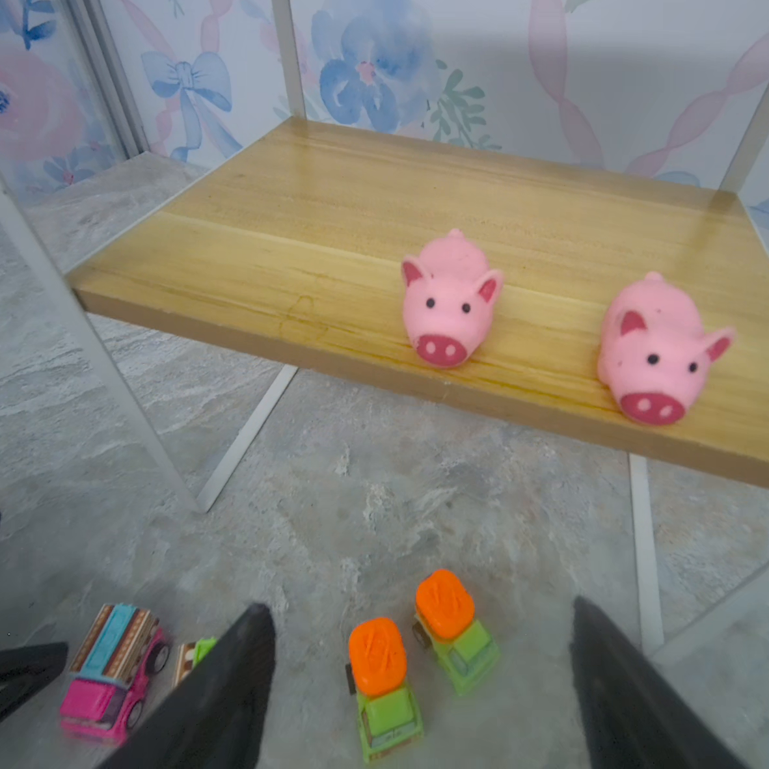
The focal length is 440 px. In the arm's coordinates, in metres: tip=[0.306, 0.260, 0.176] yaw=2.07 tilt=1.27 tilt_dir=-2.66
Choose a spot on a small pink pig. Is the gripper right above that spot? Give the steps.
Small pink pig: at (657, 355)
Where the gripper would land: (401, 748)
Offset right in the image ~ 0.068 m
Offset up in the image ~ 0.061 m
Image right, in the arm's axes = (cos(yaw), sin(yaw)) = (cos(2.07), sin(2.07)) = (-0.479, 0.878)
Image up, in the arm's axes = (-sin(yaw), cos(yaw)) = (-0.878, -0.479)
Move = offset right * image right + offset up * image up = 0.068 * (-0.479, 0.878) + 0.061 * (-0.878, -0.479) = (-0.086, 0.030) m
Target = tip + move = (0.306, 0.260) + (-0.086, 0.030) = (0.220, 0.290) m
Length of the move = sqrt((-0.086)**2 + 0.030**2) = 0.091 m
Lined up (within 0.02 m)? 0.091 >= 0.02, so no
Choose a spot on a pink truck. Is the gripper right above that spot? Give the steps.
Pink truck: at (123, 653)
Where the gripper would land: (401, 748)
Offset right in the image ~ -0.130 m
Offset up in the image ~ 0.031 m
Image right, in the arm's axes = (cos(yaw), sin(yaw)) = (cos(2.07), sin(2.07)) = (-0.479, 0.878)
Image up, in the arm's axes = (-sin(yaw), cos(yaw)) = (-0.878, -0.479)
Move = offset right * image right + offset up * image up = -0.130 * (-0.479, 0.878) + 0.031 * (-0.878, -0.479) = (0.035, -0.129) m
Target = tip + move = (0.306, 0.260) + (0.035, -0.129) = (0.341, 0.131) m
Length of the move = sqrt(0.035**2 + (-0.129)**2) = 0.134 m
Lined up (within 0.02 m)? 0.134 >= 0.02, so no
